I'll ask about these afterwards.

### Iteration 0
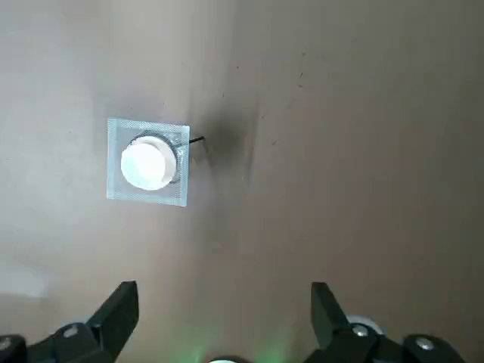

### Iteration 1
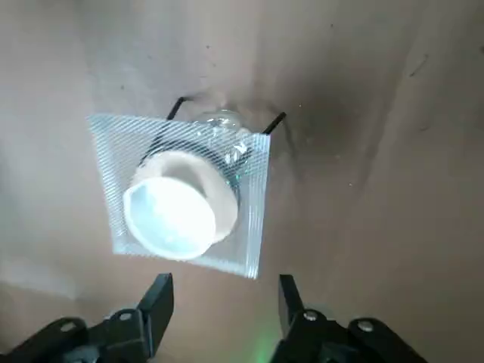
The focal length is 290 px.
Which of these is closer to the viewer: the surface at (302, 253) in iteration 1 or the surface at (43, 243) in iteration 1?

The surface at (302, 253) in iteration 1.

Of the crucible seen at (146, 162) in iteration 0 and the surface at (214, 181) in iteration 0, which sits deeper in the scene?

The surface at (214, 181) in iteration 0.


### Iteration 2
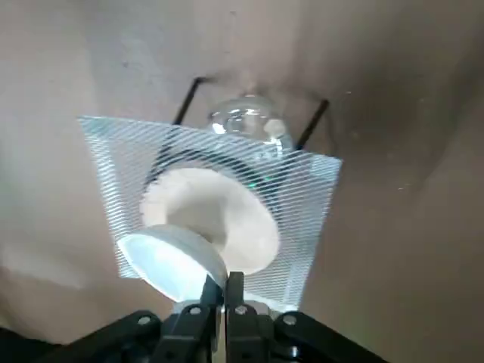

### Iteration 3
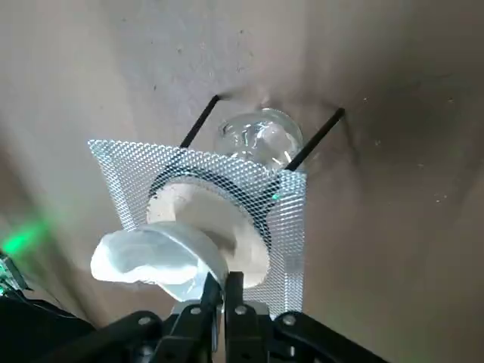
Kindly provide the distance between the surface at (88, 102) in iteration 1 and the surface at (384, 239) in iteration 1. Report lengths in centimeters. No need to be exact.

Roughly 39 centimetres.

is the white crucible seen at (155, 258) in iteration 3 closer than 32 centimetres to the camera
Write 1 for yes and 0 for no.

1

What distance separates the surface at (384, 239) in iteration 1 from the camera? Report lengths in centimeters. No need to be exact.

Roughly 35 centimetres.

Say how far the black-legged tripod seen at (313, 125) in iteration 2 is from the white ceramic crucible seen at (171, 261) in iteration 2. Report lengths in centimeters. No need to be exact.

Roughly 13 centimetres.

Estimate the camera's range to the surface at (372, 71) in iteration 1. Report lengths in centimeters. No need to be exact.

Roughly 27 centimetres.

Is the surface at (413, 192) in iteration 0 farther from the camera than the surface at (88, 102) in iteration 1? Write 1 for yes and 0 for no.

1

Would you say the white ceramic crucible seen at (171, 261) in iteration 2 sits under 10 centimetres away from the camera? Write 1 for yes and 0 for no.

0

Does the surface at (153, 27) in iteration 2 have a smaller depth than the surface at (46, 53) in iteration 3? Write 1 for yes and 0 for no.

1

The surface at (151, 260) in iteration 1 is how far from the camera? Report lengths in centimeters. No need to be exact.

Roughly 45 centimetres.

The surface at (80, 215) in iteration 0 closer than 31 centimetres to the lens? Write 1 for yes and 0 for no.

0

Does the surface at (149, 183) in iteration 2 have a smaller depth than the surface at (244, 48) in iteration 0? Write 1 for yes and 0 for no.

1

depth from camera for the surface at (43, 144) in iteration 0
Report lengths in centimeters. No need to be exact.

Roughly 58 centimetres.

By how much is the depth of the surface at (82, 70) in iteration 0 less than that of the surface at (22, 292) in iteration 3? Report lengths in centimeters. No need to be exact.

33 centimetres.

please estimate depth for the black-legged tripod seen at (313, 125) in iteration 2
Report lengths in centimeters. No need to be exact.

Roughly 21 centimetres.

